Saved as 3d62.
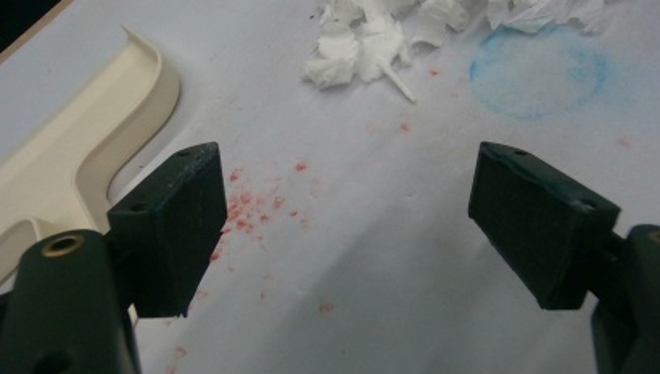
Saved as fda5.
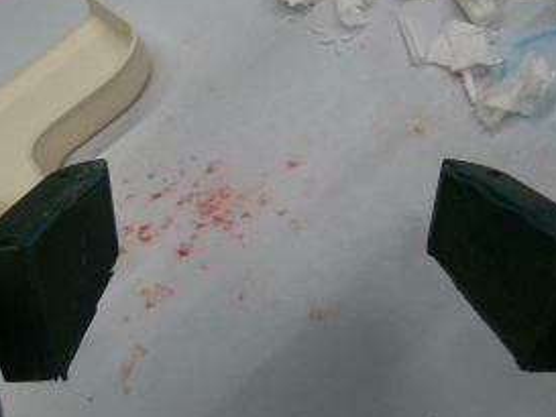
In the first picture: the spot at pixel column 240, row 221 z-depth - 14.5 centimetres
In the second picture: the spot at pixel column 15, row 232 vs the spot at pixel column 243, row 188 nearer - The spot at pixel column 15, row 232
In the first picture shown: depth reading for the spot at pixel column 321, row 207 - 13.6 centimetres
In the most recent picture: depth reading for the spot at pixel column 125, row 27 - 21.8 centimetres
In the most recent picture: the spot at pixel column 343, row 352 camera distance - 12.2 centimetres
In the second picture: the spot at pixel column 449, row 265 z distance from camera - 9.8 centimetres
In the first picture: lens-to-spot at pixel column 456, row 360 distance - 9.9 centimetres
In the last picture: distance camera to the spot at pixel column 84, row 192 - 8.9 centimetres
